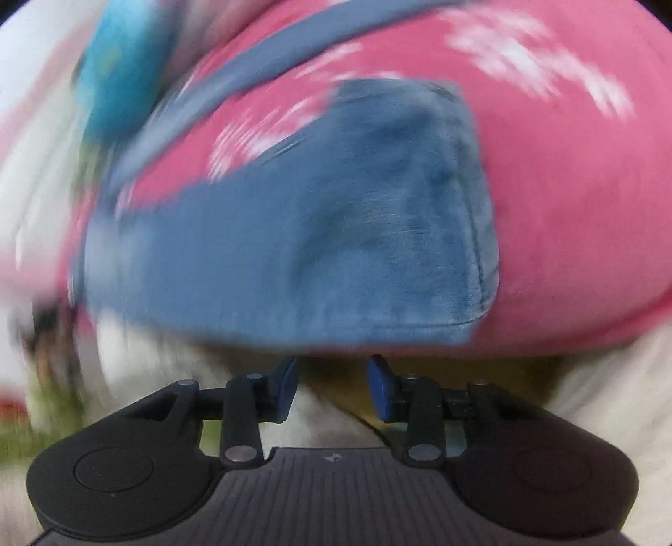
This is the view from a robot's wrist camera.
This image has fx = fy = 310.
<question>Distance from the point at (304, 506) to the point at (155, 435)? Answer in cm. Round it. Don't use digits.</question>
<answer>four centimetres</answer>
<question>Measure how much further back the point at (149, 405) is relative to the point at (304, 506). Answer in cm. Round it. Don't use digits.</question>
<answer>three centimetres</answer>
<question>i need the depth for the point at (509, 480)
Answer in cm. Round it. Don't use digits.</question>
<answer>four centimetres</answer>
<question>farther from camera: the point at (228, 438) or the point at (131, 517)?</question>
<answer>the point at (228, 438)</answer>
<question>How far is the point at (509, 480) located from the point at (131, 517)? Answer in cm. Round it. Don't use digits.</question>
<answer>seven centimetres</answer>
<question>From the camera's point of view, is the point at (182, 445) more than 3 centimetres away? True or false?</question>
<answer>true</answer>
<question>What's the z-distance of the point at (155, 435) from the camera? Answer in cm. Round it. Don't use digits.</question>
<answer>six centimetres</answer>
